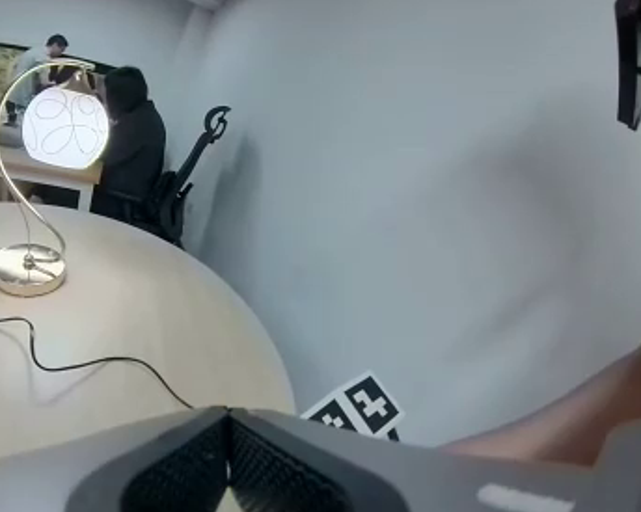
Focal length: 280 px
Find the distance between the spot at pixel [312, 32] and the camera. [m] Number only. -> 1.219
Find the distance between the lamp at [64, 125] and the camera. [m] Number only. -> 0.255
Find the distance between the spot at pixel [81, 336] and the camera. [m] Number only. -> 0.329
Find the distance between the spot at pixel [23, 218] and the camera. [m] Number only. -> 0.445
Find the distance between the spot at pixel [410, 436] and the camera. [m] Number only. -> 0.661
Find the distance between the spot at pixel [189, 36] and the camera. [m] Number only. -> 2.577
